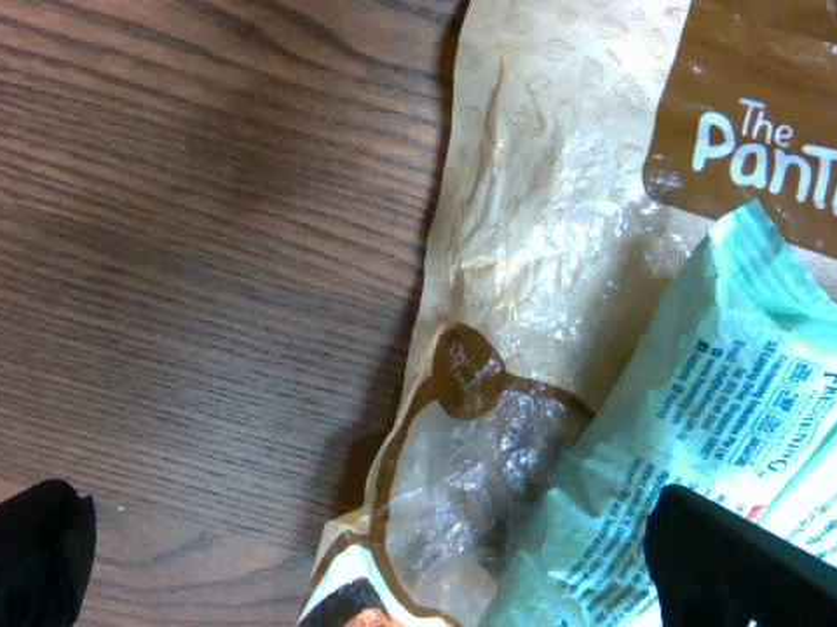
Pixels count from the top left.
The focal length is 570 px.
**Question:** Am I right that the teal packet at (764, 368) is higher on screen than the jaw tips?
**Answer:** yes

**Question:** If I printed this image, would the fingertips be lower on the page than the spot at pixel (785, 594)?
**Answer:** no

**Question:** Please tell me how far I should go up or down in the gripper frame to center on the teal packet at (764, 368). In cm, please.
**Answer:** up: 2.5 centimeters

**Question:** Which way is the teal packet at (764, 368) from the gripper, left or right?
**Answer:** right

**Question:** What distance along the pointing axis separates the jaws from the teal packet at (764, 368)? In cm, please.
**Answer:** about 0.7 centimeters

